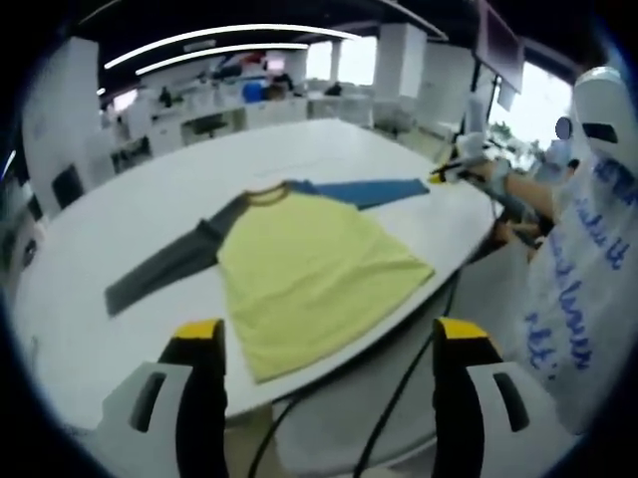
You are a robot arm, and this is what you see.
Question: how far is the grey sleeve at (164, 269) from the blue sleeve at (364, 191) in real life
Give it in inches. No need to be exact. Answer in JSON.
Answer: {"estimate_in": 21}

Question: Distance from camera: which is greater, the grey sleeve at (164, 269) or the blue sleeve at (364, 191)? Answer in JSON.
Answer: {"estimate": "blue sleeve"}

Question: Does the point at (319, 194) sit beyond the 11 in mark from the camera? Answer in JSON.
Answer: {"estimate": true}

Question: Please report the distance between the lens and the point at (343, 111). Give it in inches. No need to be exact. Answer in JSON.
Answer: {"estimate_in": 90}

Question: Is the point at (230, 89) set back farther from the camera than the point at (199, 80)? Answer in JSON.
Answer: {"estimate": false}

